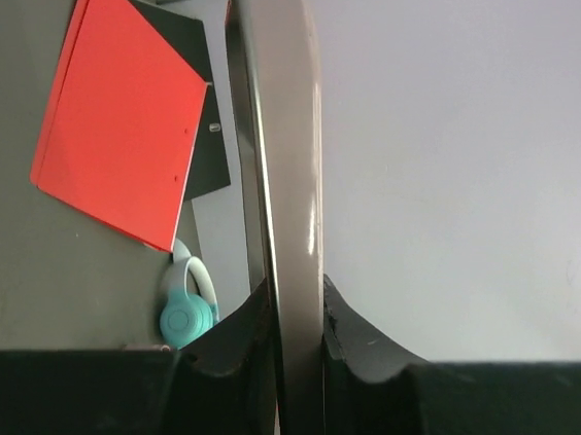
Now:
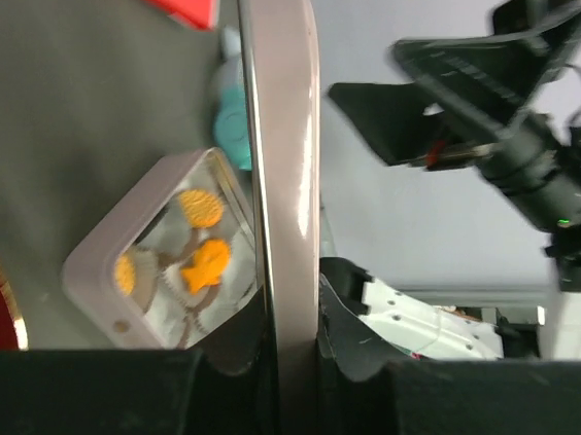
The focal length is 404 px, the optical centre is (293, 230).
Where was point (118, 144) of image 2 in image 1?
[97, 347]
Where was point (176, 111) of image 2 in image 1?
[136, 311]
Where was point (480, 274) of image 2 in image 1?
hidden
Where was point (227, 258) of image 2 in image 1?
hidden
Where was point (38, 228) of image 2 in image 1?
hidden
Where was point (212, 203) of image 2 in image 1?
hidden
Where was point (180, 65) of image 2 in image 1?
[142, 275]
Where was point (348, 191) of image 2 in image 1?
hidden
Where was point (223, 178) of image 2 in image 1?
hidden
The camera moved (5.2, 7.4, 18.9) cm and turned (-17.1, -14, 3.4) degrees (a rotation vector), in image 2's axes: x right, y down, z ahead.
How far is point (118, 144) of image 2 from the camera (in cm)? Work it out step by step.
In image 1: (97, 347)
Lens distortion: small
Corrected for the turn = (97, 347) rotated by (17.1, 14, -3.4) degrees = (217, 226)
Disparity in x = 217 - 118 = 99 px
Pixels from centre = 217 - 293 = -76 px
Depth = (focal length * move right - pixels from centre * move ahead) / disparity = (404 * 5.2 - (-76) * 18.9) / 99 = (2100.8 - (-1436.4)) / 99 = 3537.2 / 99 = 35.7 cm
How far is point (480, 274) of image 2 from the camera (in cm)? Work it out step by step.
In image 1: hidden, so can't triangulate
Depth ≈ 81.4 cm
